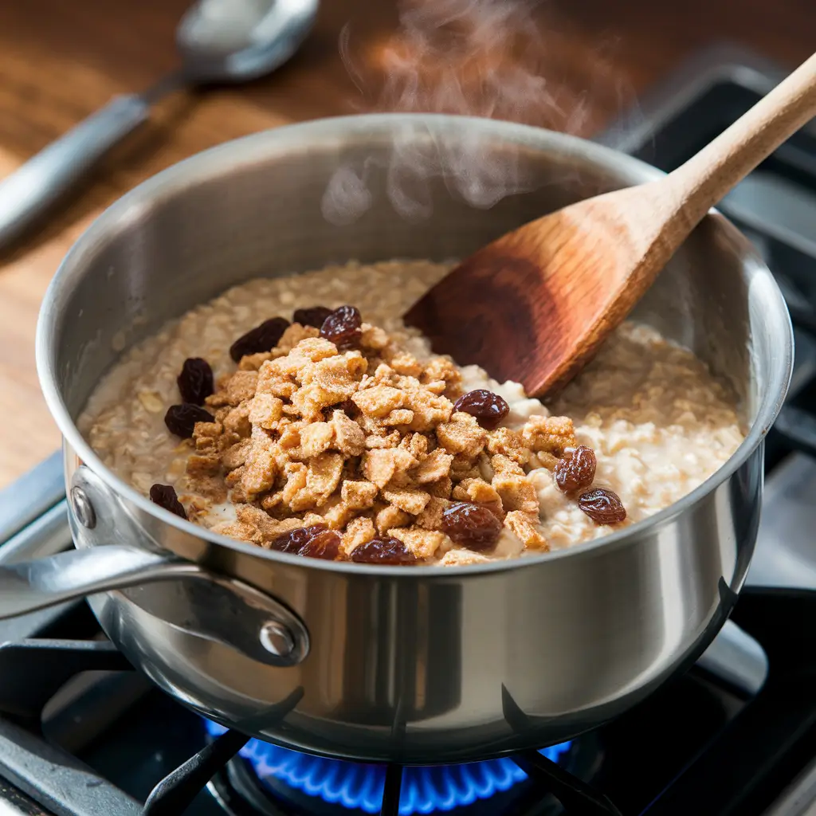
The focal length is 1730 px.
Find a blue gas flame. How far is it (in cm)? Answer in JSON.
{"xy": [371, 778], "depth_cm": 40.4}
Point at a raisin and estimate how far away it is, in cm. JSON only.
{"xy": [309, 542], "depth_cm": 38.2}
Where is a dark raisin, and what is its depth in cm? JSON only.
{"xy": [383, 552], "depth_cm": 37.9}
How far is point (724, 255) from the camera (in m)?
0.44
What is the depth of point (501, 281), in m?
0.47
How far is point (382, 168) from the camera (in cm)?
47.3
